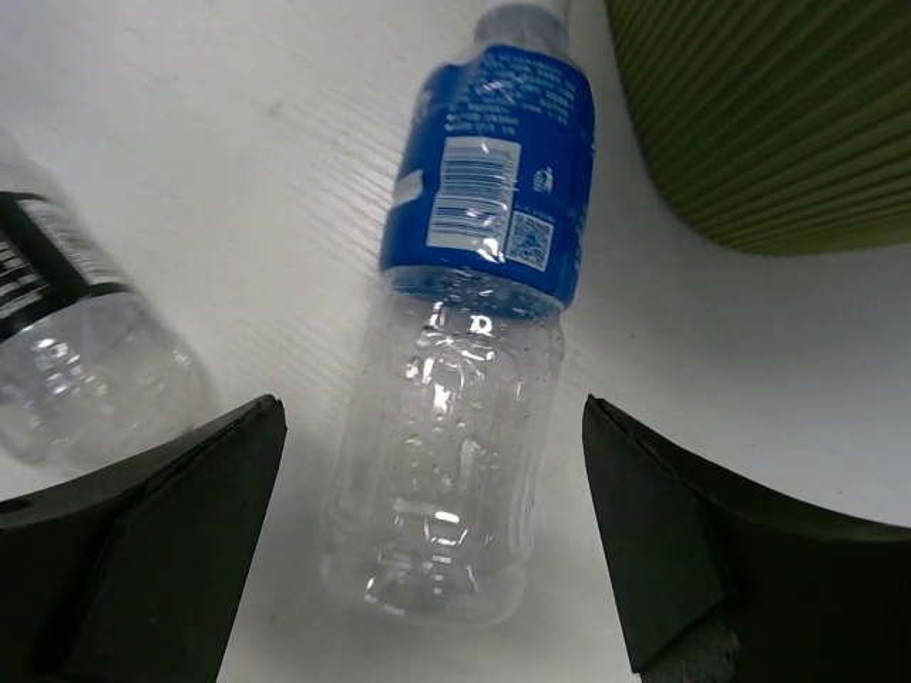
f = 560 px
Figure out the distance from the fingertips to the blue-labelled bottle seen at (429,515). 7.5 centimeters
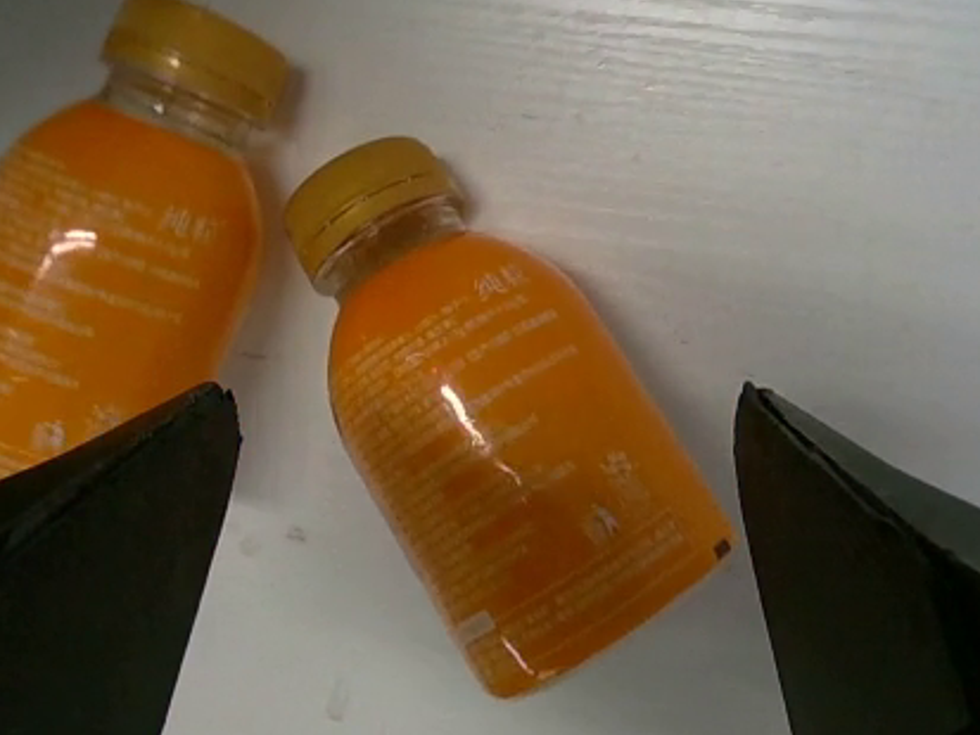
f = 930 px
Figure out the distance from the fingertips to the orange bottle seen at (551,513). 3.5 centimeters
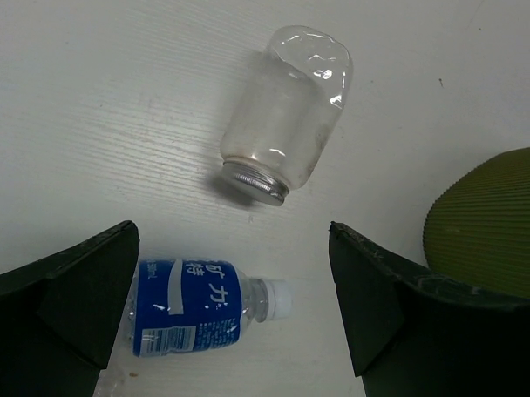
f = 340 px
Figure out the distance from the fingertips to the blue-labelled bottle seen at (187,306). 9.0 centimeters
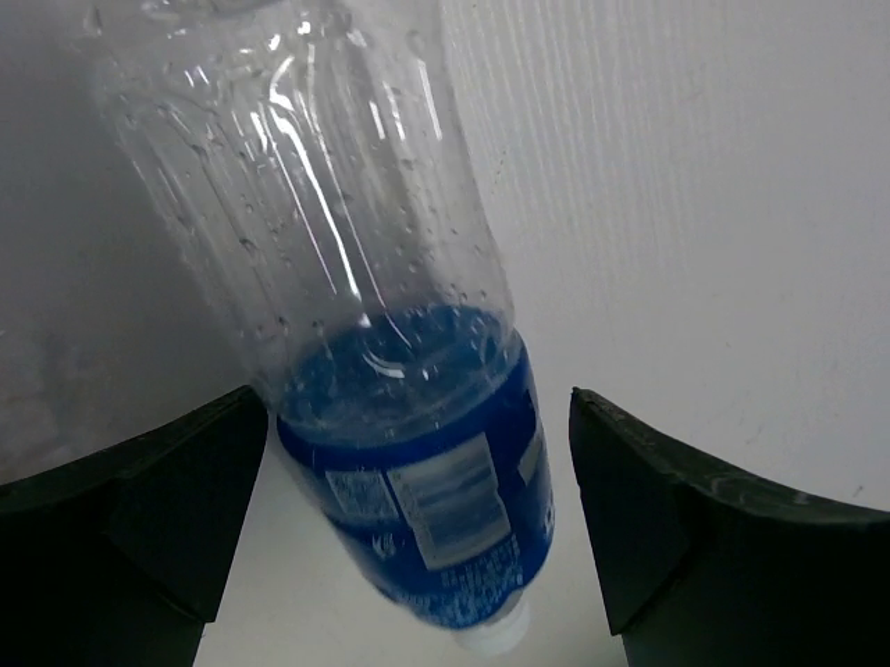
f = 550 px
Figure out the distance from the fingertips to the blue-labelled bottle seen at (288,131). 7.6 centimeters
